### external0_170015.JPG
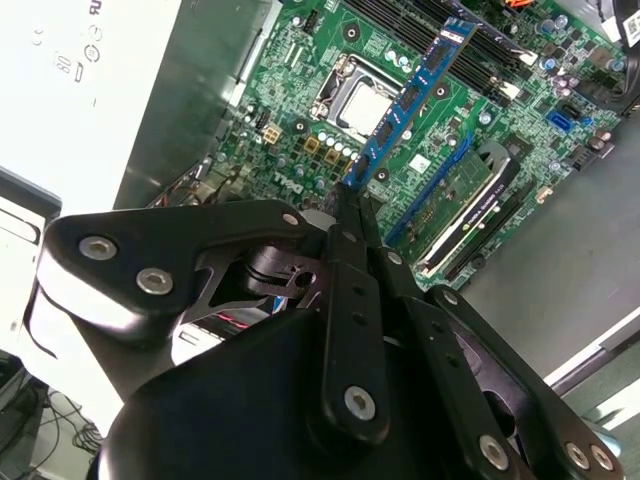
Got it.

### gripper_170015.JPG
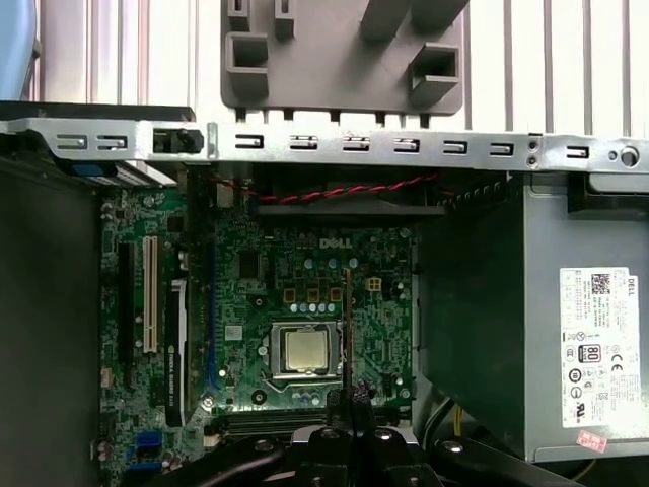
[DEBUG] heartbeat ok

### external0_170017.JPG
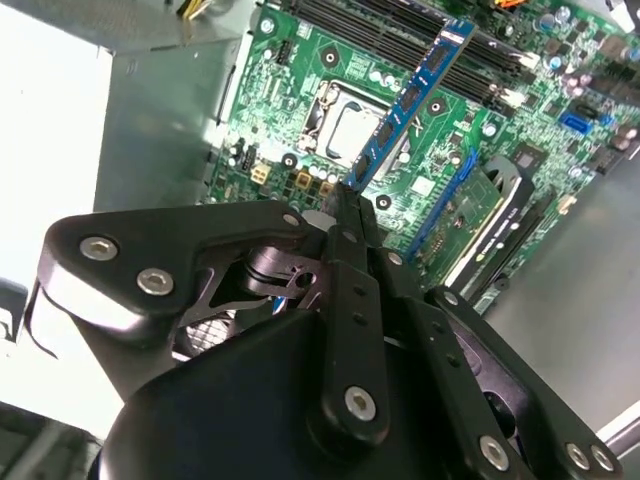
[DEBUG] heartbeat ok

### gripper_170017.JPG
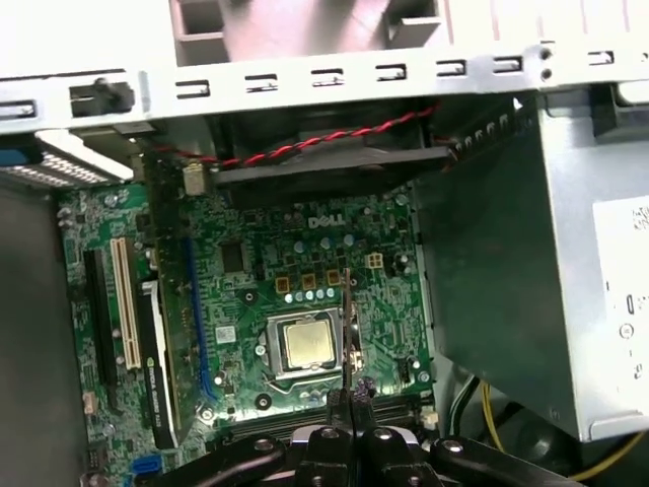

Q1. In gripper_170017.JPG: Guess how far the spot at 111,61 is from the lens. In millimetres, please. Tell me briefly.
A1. 288 millimeters from the camera.

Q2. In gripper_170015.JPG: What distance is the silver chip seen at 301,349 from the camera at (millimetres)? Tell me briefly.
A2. It's 316 millimeters away.

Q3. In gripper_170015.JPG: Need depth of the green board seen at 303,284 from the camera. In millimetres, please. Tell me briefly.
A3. The camera is 322 millimeters from the green board seen at 303,284.

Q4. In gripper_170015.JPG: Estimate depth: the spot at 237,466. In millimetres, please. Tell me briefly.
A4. Around 98 millimeters.

